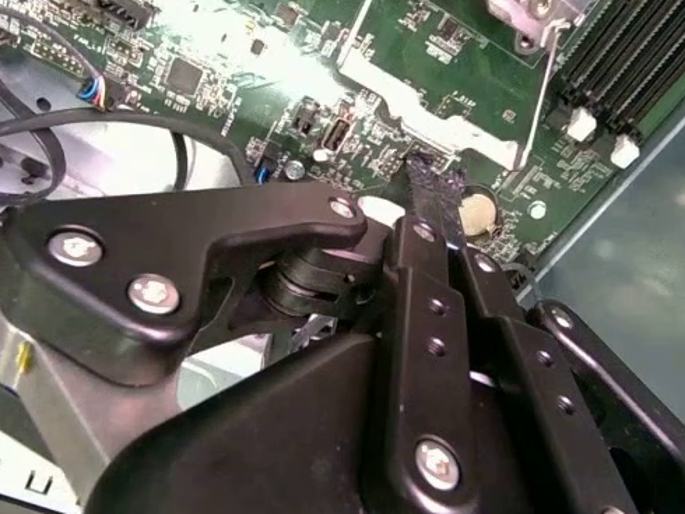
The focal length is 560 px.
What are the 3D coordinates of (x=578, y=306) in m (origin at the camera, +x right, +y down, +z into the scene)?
(0.089, 0.019, 0.206)

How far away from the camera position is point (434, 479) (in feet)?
0.203

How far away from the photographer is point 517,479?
7.6cm

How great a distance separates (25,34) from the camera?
0.658ft

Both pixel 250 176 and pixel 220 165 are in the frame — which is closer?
pixel 250 176

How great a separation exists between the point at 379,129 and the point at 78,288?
0.521 feet

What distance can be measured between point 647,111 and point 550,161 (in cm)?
3.9

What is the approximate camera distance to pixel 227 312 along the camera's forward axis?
10.0cm

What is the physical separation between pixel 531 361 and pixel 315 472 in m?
0.044

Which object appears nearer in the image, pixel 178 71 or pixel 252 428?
pixel 252 428

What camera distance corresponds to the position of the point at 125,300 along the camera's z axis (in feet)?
0.229

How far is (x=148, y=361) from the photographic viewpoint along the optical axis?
0.070 meters

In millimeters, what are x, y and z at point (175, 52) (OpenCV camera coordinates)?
(-60, -74, 200)

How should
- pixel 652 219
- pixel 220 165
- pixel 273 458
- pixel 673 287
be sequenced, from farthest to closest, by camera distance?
pixel 220 165 → pixel 652 219 → pixel 673 287 → pixel 273 458

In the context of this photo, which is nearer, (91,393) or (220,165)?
(91,393)

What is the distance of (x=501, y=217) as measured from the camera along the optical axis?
0.740 ft

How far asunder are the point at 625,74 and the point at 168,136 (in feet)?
0.586

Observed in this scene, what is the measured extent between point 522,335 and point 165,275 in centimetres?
6.0

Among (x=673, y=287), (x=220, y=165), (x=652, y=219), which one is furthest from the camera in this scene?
(x=220, y=165)

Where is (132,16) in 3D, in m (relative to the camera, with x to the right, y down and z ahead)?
(-0.072, -0.083, 0.190)

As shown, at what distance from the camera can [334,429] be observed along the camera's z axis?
0.071 meters

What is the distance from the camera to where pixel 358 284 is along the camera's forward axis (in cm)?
11.6
